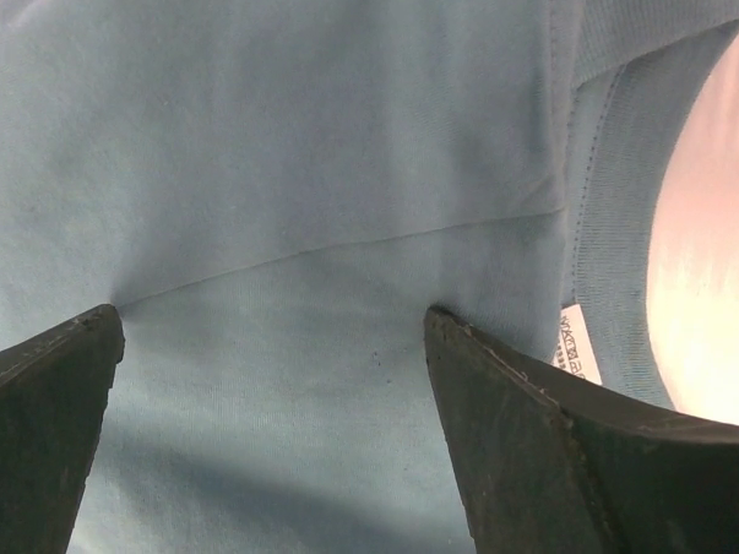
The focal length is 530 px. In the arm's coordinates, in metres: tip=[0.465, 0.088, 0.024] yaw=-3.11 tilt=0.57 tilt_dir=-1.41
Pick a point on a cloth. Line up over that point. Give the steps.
Cloth: at (270, 155)
Going straight down, the gripper lands at: (277, 312)
Gap right in the image ≈ -0.002 m
Gap up in the image ≈ 0.046 m
Image right, in the arm's axes = (cos(yaw), sin(yaw)) = (cos(-3.11), sin(-3.11)) = (-1.000, -0.032)
Image up, in the arm's axes = (-sin(yaw), cos(yaw)) = (0.032, -1.000)
Move = gap right × image right + gap up × image up = -0.002 × (-1.000, -0.032) + 0.046 × (0.032, -1.000) = (0.003, -0.046) m
Goal = tip + move = (0.465, 0.088) + (0.003, -0.046) = (0.468, 0.042) m
Length of the move = √(0.003² + (-0.046)²) = 0.046 m
Lined up to begin with (within 0.02 m)? 0.046 ≥ 0.02, so no
